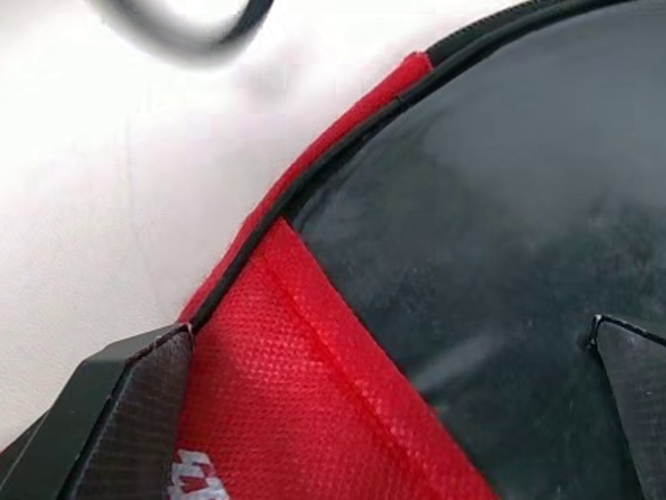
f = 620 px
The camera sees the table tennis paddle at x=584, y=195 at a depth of 4.6 in.
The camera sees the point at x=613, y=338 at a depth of 3.6 in.
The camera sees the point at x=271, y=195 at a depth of 4.6 in.
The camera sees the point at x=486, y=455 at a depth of 3.8 in.
